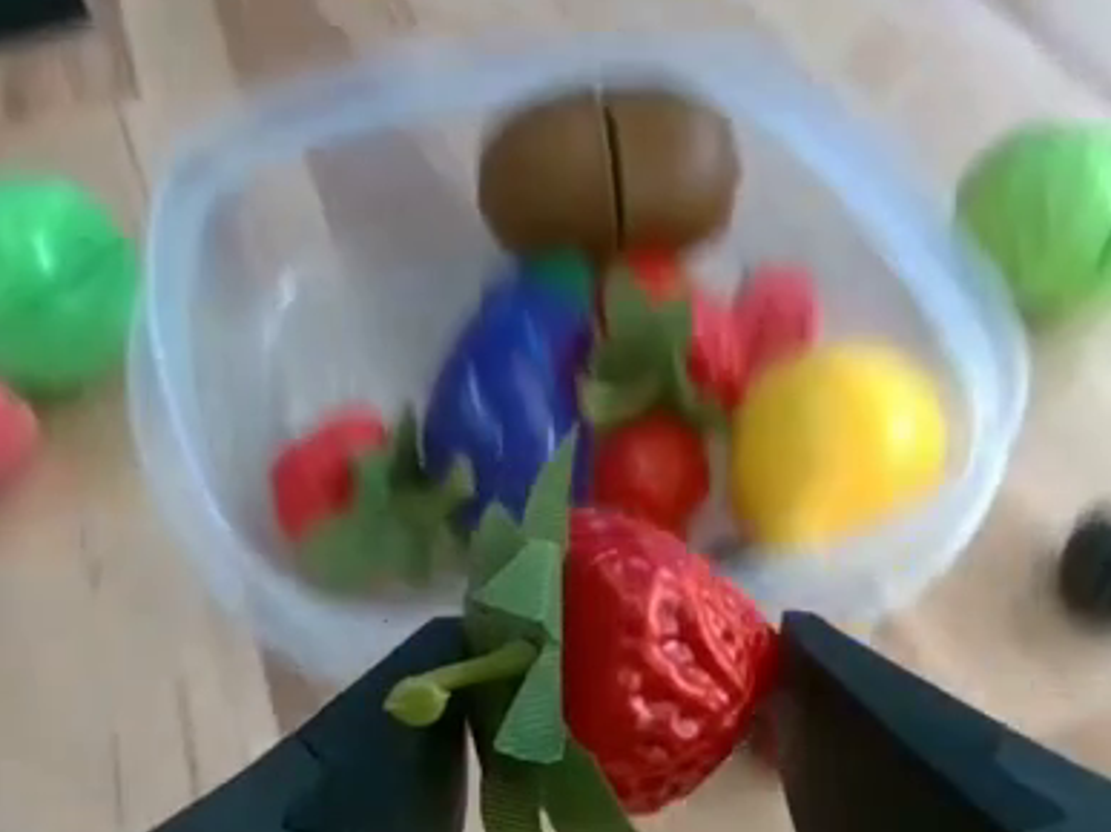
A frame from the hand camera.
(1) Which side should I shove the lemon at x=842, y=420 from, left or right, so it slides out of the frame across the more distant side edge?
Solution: Right
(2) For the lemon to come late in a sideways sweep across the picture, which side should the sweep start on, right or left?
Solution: Left
